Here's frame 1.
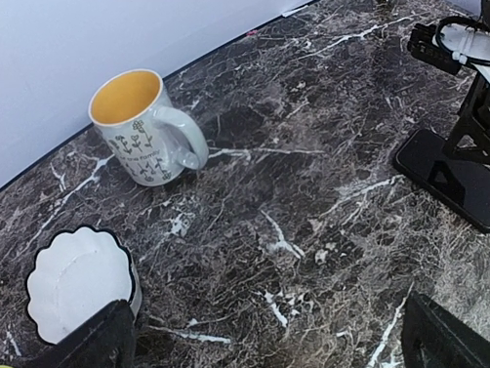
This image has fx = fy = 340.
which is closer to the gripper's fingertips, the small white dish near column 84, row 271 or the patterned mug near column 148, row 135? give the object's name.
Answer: The patterned mug.
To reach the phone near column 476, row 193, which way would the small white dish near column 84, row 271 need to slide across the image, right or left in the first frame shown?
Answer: Right.
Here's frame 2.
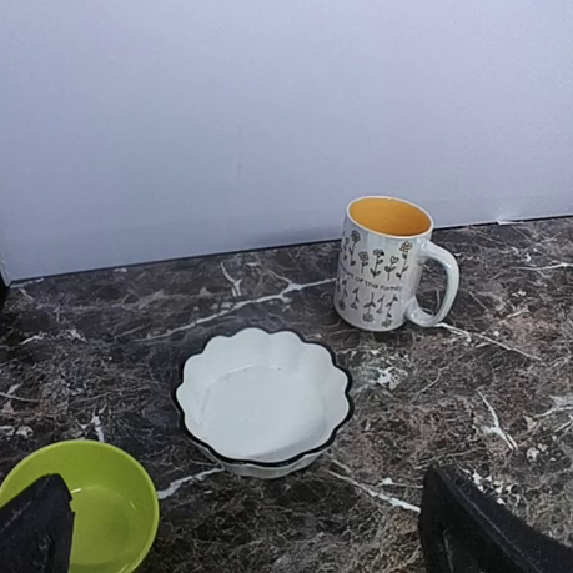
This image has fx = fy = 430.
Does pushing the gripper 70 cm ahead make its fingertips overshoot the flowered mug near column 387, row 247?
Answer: Yep.
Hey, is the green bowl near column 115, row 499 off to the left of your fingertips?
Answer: Yep.
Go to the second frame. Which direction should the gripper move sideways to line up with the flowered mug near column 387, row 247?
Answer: Right.
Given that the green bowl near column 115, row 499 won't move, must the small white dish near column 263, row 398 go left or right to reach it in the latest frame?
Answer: Left.
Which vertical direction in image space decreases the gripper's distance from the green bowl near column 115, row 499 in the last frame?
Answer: Down.
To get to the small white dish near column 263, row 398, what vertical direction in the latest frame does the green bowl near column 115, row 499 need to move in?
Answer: Up.
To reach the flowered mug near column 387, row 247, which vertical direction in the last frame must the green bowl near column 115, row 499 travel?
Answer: Up.
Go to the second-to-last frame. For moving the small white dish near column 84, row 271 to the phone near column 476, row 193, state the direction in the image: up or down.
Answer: Up.
